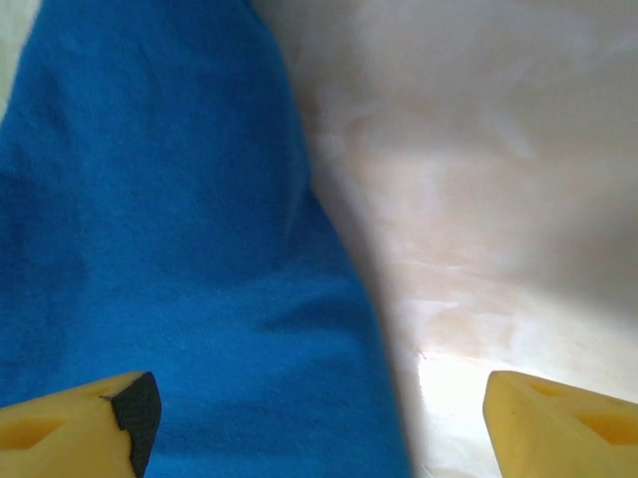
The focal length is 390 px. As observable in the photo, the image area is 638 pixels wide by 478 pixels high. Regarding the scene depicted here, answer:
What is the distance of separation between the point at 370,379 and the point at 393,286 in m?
0.036

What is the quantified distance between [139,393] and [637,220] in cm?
12.5

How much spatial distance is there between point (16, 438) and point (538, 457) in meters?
0.096

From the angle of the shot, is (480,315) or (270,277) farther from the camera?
(270,277)

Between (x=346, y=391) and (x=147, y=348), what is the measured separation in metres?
0.091

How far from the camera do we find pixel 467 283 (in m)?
0.123

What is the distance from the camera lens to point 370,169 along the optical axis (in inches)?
5.21

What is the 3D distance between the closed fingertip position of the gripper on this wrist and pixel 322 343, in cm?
5.2

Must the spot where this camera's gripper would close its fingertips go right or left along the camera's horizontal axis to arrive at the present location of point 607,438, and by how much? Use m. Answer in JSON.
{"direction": "right", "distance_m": 0.053}

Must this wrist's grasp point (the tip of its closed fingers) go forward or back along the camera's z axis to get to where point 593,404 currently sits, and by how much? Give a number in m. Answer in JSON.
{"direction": "back", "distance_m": 0.021}

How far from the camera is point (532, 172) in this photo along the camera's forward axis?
10.6cm

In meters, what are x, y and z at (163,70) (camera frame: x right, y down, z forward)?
(-0.057, -0.064, 0.144)

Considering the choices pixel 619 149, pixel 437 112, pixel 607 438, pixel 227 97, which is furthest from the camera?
pixel 227 97

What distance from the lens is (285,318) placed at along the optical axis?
0.482 ft

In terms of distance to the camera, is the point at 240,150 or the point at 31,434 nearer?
the point at 31,434

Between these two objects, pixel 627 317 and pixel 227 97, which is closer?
pixel 627 317

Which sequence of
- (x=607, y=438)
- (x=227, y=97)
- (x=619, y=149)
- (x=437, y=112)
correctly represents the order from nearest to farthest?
1. (x=607, y=438)
2. (x=619, y=149)
3. (x=437, y=112)
4. (x=227, y=97)

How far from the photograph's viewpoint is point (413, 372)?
0.141 metres

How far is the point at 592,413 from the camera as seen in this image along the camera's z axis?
7.0 cm

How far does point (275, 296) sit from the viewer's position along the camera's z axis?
14.7 centimetres

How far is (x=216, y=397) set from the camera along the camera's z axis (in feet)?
0.539

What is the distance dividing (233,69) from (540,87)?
9.6 cm

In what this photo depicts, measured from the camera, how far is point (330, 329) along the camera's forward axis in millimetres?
143

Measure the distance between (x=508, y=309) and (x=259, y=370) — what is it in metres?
0.094

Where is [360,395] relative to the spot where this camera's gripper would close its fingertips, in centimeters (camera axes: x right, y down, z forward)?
(1.5, 2.1, 5.1)

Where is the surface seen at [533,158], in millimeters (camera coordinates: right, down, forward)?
(58, -23, 105)

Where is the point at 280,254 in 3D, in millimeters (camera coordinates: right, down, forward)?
(-14, 4, 146)
